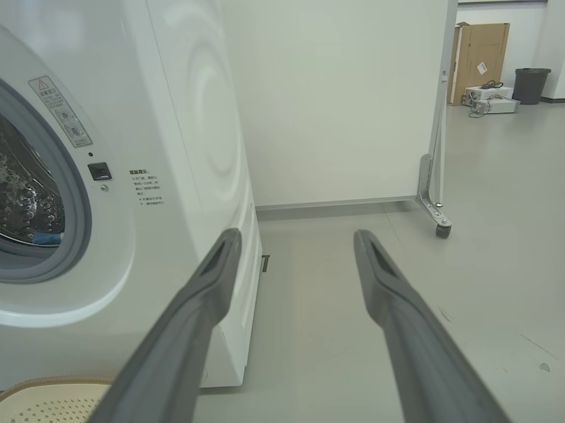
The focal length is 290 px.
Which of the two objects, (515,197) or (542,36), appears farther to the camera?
(542,36)

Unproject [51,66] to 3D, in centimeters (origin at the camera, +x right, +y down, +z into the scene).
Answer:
(-21.2, -13.3, 25.8)

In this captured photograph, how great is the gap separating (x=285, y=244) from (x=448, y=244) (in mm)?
489

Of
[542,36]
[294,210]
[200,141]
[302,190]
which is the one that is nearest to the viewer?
[200,141]

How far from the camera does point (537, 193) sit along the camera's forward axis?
3.487 feet

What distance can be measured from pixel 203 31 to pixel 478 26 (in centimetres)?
279.6

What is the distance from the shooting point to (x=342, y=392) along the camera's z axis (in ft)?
1.693

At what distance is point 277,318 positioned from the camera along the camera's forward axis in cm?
67.8

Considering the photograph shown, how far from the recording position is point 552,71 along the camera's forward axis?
2.150 meters

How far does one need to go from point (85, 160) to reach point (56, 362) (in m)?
0.384

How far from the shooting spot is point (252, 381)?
54.7 cm

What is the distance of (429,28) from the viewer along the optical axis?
71.2 centimetres

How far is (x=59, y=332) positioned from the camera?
43.6 centimetres

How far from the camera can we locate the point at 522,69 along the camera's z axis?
2282 mm

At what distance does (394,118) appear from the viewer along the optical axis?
2.771ft

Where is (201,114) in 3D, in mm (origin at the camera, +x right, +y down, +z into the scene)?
(-113, -136, 405)

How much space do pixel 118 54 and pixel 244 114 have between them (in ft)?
1.995

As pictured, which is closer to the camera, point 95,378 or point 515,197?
point 95,378

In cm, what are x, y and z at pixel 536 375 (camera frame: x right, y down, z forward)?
(45.9, 29.8, 50.0)

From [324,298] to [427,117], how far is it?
23.46 inches

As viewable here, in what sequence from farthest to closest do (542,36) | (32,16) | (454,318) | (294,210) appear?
(542,36) → (294,210) → (454,318) → (32,16)

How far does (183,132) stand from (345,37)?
1.961 feet

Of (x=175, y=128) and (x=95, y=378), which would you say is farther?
(x=95, y=378)
